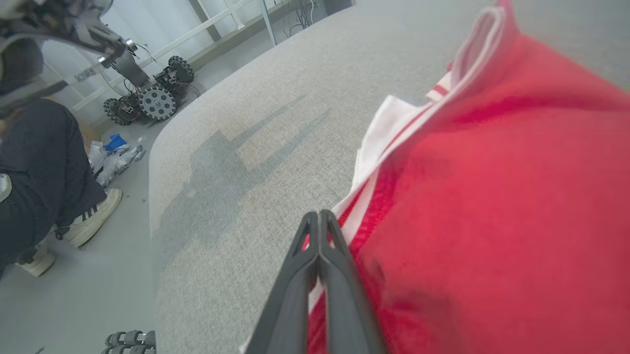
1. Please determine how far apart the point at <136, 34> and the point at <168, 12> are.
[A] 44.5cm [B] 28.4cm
B
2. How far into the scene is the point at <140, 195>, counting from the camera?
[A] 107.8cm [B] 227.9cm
A
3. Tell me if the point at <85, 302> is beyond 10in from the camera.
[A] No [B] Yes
B
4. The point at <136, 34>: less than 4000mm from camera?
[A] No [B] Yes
B
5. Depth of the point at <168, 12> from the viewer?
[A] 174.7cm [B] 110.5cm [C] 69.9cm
A
